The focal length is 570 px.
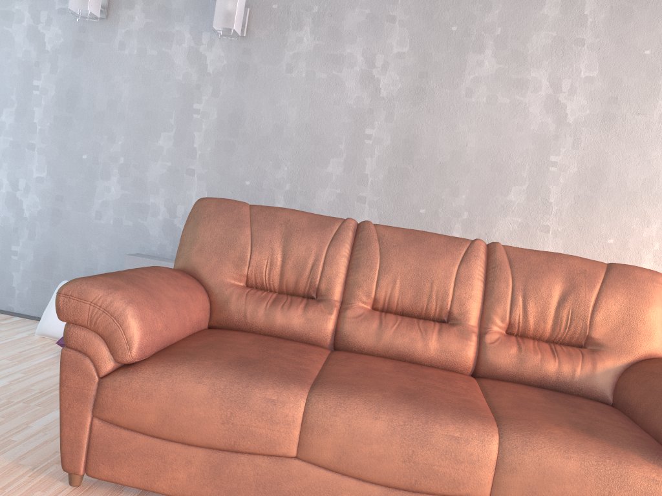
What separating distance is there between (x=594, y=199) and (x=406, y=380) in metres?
1.90

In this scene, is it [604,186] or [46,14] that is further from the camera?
[46,14]

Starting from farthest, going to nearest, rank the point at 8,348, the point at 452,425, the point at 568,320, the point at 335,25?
the point at 335,25, the point at 8,348, the point at 568,320, the point at 452,425

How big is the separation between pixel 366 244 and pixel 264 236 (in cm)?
43

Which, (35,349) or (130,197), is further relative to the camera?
(130,197)

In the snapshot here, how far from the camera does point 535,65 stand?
3209 mm

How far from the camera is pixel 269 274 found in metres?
2.39

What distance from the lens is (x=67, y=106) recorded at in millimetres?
3557

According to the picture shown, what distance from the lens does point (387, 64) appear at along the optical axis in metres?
3.31

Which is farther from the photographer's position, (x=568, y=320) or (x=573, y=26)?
(x=573, y=26)

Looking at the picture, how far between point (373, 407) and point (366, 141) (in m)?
2.00

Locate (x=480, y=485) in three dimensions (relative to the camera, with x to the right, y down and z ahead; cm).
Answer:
(42, 67, 160)

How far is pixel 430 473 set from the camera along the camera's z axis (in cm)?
161

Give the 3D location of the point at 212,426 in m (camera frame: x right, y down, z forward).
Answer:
(-0.35, 0.52, 1.68)

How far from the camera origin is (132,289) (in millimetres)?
1833

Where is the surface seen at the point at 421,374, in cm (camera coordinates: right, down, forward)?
(32, 45, 204)

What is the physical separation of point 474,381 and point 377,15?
7.21ft

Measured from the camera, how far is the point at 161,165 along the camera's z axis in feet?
11.5

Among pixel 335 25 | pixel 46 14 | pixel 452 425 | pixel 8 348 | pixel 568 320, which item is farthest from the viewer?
pixel 46 14

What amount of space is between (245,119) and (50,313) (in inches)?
62.8

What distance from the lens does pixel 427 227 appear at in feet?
10.9

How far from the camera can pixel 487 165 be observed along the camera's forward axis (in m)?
3.26

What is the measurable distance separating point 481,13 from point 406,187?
106cm
